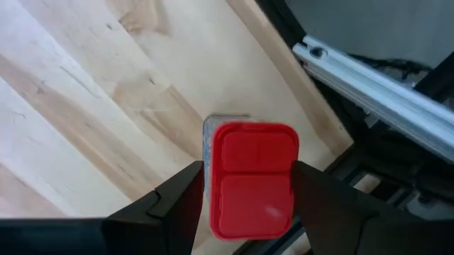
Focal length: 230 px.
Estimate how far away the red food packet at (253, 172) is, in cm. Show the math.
True size: about 6.6 cm
Endpoints: (251, 240), (255, 121)
Size in pixels = sqrt((255 - 251)^2 + (240 - 121)^2) = 119 px
Depth = focal length * true size / size in pixels = 230 * 6.6 / 119 = 12.8 cm
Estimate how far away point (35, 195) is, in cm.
17.8
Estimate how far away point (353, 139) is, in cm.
22.0
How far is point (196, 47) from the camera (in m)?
0.185
